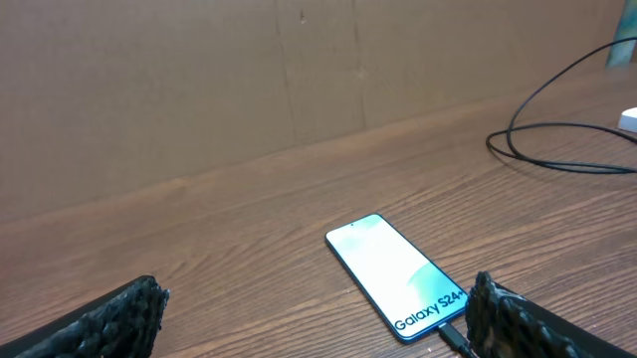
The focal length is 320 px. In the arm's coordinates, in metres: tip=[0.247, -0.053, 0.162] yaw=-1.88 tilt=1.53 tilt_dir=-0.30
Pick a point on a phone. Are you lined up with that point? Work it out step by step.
Phone: pixel (416, 297)
Going straight down, the gripper lands: below the image
Offset right in the image ≈ 0.067 m
Offset up in the image ≈ 0.133 m
Image right, in the arm's axes = (cos(yaw), sin(yaw)) = (cos(-1.88), sin(-1.88)) = (-0.304, -0.953)
Image up, in the arm's axes = (-sin(yaw), cos(yaw)) = (0.953, -0.304)
Move = offset right * image right + offset up * image up = 0.067 * (-0.304, -0.953) + 0.133 * (0.953, -0.304) = (0.106, -0.104) m
Target = tip + move = (0.247, -0.053) + (0.106, -0.104) = (0.353, -0.157) m
Distance to move = sqrt(0.106^2 + (-0.104)^2) = 0.148 m
Lined up (within 0.02 m)? 0.148 >= 0.02, so no
